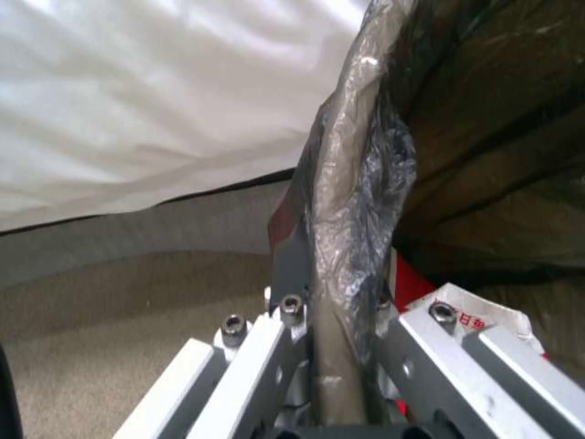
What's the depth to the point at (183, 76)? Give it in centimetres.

26.3 cm

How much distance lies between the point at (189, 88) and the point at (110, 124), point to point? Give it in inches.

3.3 in

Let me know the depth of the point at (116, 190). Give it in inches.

13.5 in

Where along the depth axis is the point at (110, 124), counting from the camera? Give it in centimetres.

28.2 cm

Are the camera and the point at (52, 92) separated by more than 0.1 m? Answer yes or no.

yes

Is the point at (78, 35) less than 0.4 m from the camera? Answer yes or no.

yes

